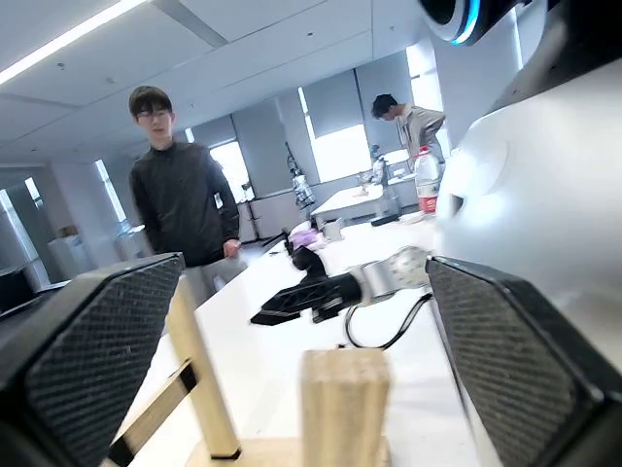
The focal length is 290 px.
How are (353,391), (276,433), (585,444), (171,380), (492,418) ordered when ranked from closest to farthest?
(585,444) < (492,418) < (353,391) < (171,380) < (276,433)

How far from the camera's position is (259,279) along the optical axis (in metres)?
1.106

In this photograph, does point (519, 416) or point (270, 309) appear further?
point (270, 309)

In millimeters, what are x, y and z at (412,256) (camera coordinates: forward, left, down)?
(438, -153, 12)

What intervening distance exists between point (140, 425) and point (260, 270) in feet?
3.187

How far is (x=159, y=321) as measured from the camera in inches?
3.27

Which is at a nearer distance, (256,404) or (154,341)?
(154,341)

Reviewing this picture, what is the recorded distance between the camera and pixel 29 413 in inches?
1.76

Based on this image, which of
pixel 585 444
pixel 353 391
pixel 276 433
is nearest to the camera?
pixel 585 444

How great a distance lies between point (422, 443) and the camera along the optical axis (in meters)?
0.324

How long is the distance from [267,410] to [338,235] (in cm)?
103.5

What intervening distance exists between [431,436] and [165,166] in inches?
60.43

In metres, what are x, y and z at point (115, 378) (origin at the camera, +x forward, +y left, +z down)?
(0.063, 0.042, 0.028)

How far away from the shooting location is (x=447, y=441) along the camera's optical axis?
0.319 metres

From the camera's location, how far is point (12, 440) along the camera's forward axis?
1.70 inches

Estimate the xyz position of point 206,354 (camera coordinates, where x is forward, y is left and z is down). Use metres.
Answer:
(0.343, 0.120, 0.123)

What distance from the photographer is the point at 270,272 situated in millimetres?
1158

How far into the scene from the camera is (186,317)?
33.4 cm

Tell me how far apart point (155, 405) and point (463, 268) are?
0.309 metres

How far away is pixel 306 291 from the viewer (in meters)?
0.409

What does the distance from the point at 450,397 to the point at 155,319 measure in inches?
15.82

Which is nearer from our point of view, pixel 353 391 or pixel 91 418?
pixel 91 418

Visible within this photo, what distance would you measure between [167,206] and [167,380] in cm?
134.4
